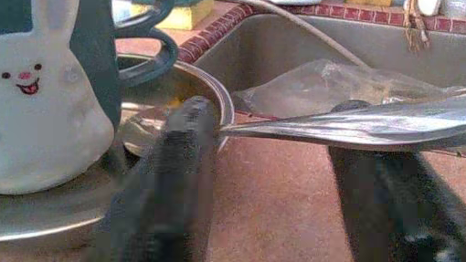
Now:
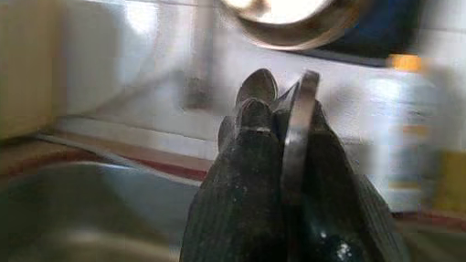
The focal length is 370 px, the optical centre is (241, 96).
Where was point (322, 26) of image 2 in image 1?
out of view
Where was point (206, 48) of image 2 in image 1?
out of view
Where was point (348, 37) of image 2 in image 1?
out of view
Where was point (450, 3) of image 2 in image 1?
out of view
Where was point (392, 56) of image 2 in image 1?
out of view
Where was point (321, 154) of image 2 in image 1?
on the gripper
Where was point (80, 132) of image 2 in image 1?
out of view
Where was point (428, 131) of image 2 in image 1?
out of view
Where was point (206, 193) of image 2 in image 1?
on the gripper
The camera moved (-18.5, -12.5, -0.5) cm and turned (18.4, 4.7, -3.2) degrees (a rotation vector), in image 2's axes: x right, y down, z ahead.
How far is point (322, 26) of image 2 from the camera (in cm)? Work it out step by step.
Match in image 1: out of view, so can't triangulate
Estimated depth ≈ 54.0 cm
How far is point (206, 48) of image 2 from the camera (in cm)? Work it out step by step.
Match in image 1: out of view, so can't triangulate
Estimated depth ≈ 64.0 cm
